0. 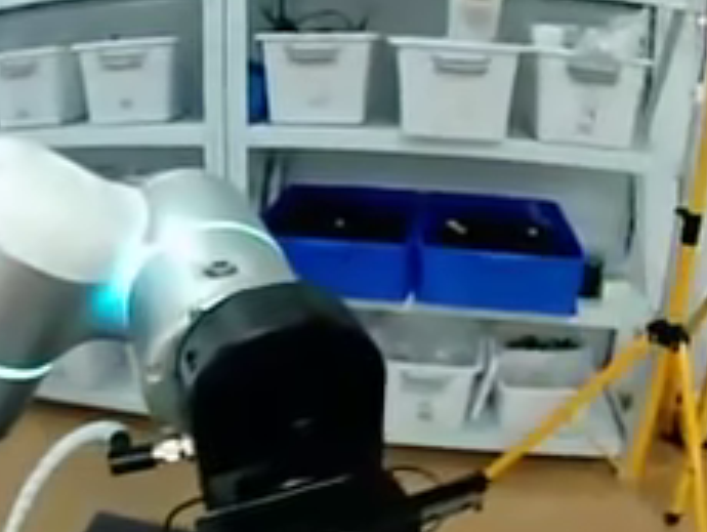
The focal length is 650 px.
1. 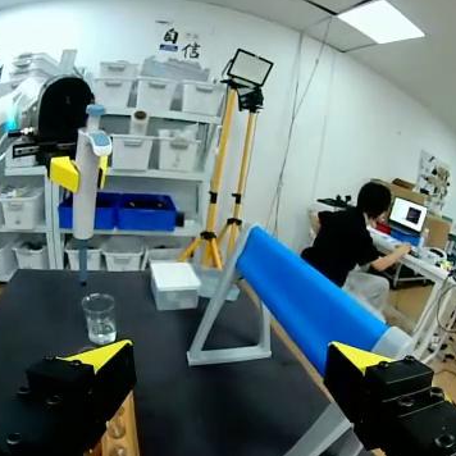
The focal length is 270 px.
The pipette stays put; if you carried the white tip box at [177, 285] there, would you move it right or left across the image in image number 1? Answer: Left.
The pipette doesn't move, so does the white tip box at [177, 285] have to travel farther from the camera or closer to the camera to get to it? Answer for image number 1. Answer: Closer.
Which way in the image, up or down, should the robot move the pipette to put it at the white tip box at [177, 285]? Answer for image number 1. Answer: Down.
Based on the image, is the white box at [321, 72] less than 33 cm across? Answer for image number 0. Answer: Yes.
